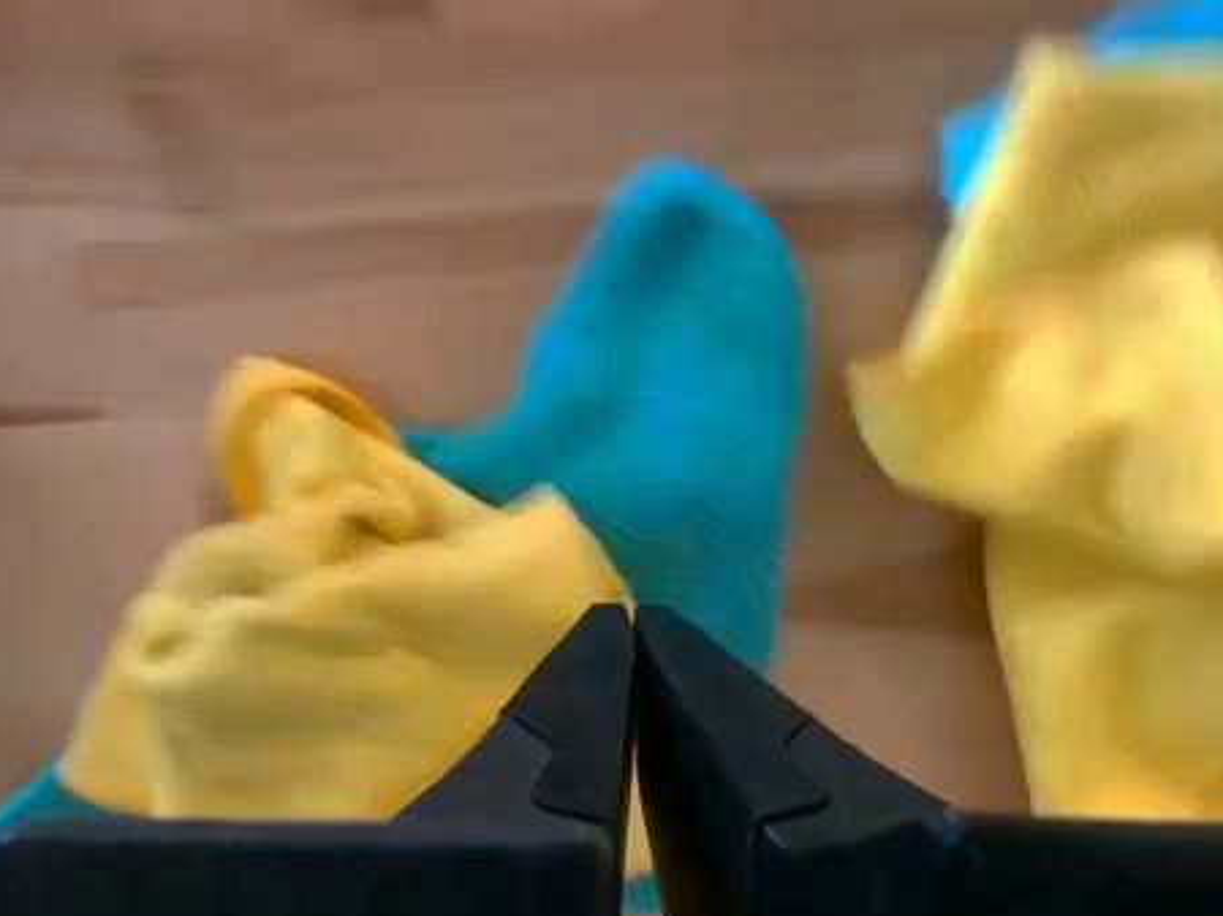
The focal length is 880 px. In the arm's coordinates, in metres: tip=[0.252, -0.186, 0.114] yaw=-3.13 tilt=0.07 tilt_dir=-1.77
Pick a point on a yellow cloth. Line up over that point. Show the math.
Yellow cloth: at (1145, 390)
Going straight down, the gripper lands at: (596, 460)
Error right in the picture ~ 0.112 m
Error up in the picture ~ 0.020 m
Picture right, in the arm's axes = (cos(yaw), sin(yaw)) = (cos(-3.13), sin(-3.13)) = (-1.000, -0.012)
Picture up, in the arm's axes = (-sin(yaw), cos(yaw)) = (0.012, -1.000)
Move = error right * picture right + error up * picture up = 0.112 * (-1.000, -0.012) + 0.020 * (0.012, -1.000) = (-0.112, -0.021) m
New position = tip + move = (0.252, -0.186) + (-0.112, -0.021) = (0.140, -0.207) m
Length of the move = sqrt((-0.112)**2 + (-0.021)**2) = 0.114 m
Lined up already (within 0.02 m)? 0.114 >= 0.02, so no
